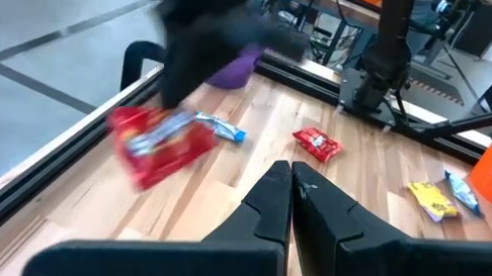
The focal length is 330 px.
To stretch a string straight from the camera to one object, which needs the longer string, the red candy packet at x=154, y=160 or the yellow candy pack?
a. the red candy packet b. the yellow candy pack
b
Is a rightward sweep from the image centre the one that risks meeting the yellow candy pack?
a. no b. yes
b
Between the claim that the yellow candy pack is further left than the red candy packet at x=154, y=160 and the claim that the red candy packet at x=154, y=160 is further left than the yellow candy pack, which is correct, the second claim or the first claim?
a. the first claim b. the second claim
b
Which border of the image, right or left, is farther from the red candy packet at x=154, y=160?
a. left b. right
b
